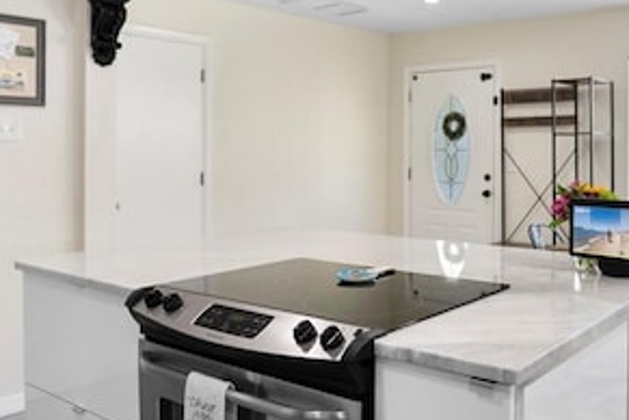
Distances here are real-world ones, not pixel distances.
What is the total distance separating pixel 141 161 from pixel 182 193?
1.25 feet

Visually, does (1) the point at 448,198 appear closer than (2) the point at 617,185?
No

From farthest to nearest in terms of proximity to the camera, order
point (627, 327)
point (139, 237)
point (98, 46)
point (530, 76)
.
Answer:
1. point (530, 76)
2. point (139, 237)
3. point (98, 46)
4. point (627, 327)

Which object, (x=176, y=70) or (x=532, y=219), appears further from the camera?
(x=532, y=219)

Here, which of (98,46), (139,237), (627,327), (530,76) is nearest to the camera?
(627,327)

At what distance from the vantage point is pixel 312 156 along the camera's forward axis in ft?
19.2

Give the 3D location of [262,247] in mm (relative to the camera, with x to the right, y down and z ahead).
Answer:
(-181, 136, 2696)

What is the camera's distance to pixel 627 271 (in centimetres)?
182

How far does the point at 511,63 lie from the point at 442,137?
3.18ft

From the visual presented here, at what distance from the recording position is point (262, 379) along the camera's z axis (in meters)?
1.57

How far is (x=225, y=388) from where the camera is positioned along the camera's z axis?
1.63m

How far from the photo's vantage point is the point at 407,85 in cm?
649

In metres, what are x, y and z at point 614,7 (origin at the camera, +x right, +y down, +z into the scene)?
(2.36, -1.59, 4.96)

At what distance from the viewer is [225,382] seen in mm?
1649

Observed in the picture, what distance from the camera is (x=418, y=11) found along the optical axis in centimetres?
540

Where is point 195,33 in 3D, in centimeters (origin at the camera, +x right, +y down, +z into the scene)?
(-81, -124, 489)

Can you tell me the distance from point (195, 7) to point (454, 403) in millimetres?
4195

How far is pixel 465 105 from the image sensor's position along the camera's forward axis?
6081mm

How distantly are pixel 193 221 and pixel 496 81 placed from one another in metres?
2.85

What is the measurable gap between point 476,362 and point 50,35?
10.8ft

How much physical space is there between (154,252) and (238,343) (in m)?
1.15

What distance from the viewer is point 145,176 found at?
468 centimetres

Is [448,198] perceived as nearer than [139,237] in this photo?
No
